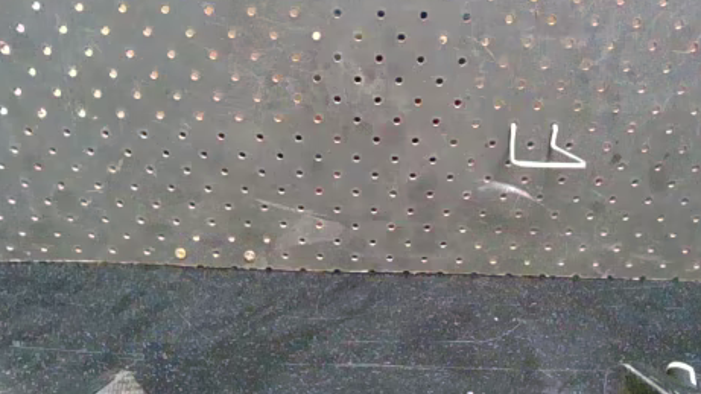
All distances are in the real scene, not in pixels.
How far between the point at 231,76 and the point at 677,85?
0.926 feet

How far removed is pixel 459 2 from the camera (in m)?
0.29

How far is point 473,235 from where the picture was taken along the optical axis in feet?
1.17

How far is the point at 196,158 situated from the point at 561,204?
0.26 meters

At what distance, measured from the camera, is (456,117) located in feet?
1.06

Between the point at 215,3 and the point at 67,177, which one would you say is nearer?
the point at 215,3

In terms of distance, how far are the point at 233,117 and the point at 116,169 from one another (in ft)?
0.31

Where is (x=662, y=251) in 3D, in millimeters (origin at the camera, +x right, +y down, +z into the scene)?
(231, 41, 355)

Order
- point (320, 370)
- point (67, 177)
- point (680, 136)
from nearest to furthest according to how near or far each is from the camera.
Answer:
point (320, 370) → point (680, 136) → point (67, 177)

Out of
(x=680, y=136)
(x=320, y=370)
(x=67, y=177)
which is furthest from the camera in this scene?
(x=67, y=177)

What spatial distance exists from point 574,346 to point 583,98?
159mm

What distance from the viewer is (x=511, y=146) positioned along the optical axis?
1.064 feet

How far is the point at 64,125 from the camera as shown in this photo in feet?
1.09

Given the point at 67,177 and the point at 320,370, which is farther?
the point at 67,177

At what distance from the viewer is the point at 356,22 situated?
11.81 inches

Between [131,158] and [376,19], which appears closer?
[376,19]

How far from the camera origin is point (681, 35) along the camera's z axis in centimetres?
29.6

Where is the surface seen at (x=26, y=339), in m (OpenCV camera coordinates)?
(-0.203, 0.090, 0.309)

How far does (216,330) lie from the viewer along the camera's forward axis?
317mm

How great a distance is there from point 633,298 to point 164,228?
346 millimetres

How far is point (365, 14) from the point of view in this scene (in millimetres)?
298

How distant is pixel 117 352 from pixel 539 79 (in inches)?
12.23

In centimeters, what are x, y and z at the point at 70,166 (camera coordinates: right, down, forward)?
(-19.4, -2.1, 34.6)
